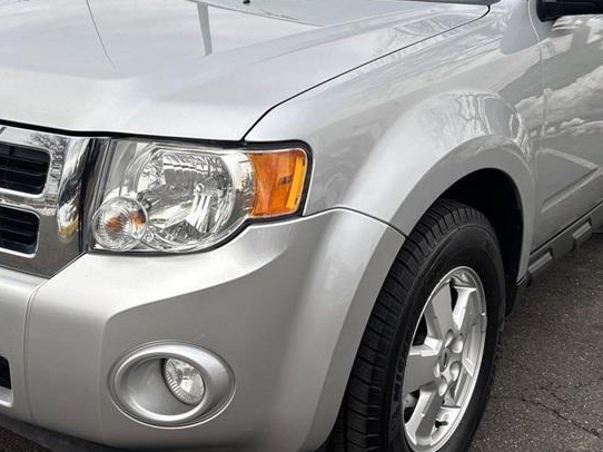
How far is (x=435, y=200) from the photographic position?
221cm

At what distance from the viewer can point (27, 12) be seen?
2608 millimetres

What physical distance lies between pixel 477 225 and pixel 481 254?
0.09 metres

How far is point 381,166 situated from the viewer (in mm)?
2030

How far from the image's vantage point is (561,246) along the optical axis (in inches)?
128

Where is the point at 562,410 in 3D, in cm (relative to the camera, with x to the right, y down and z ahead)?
(83, 59, 302)

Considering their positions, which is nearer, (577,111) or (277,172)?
(277,172)

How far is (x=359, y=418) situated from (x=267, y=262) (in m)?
0.50

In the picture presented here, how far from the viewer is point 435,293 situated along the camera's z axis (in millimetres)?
2313

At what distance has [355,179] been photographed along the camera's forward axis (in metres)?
1.98

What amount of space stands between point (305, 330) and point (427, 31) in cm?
95

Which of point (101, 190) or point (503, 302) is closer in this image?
point (101, 190)

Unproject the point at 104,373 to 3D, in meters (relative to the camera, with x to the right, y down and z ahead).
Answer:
(-0.39, 0.29, 1.83)

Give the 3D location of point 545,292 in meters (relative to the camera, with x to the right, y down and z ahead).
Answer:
(1.05, 0.28, 4.04)

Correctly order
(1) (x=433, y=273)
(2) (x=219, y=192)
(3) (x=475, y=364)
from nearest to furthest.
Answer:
(2) (x=219, y=192)
(1) (x=433, y=273)
(3) (x=475, y=364)

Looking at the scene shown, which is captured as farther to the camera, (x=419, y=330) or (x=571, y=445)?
(x=571, y=445)

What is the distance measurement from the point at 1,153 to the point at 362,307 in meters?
0.83

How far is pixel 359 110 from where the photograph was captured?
2.01 metres

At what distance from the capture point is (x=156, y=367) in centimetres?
188

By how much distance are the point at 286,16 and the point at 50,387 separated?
1.20m

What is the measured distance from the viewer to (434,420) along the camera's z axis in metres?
2.47

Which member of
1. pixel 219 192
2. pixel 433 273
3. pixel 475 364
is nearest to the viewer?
pixel 219 192

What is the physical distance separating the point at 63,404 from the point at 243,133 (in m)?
0.66
